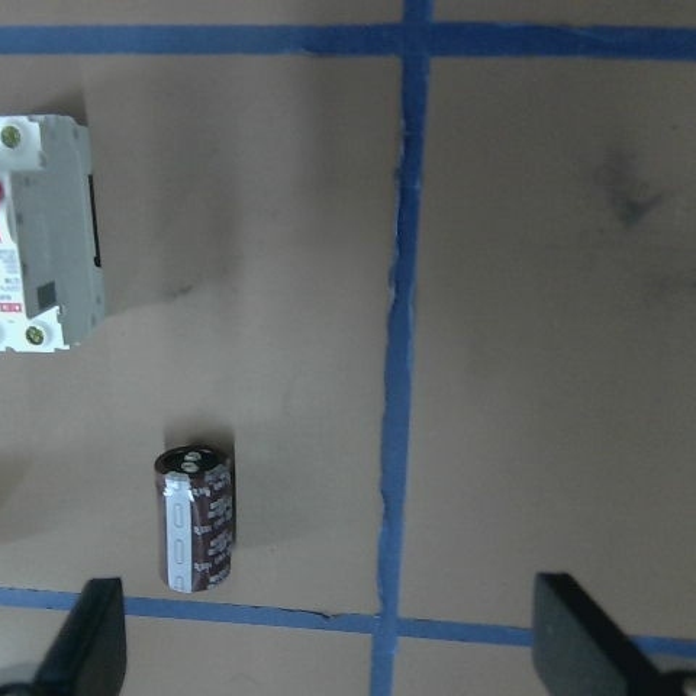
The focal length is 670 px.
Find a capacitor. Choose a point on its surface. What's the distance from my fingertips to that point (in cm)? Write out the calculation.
Where the fingertips would meet: at (322, 591), depth ≈ 16.0 cm
Capacitor: at (195, 474), depth ≈ 25.7 cm
Forward = object depth − fingertip depth = 25.7 − 16.0 = 9.7 cm
Right of the fingertips ≈ -4.2 cm
Down from the fingertips ≈ -0.9 cm
Total distance = √(forward² + right² + down²) = √(9.7² + (-4.2)² + (-0.9)²) = 10.6 cm
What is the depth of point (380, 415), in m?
0.269
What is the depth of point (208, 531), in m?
0.262
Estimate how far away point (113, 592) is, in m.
0.138
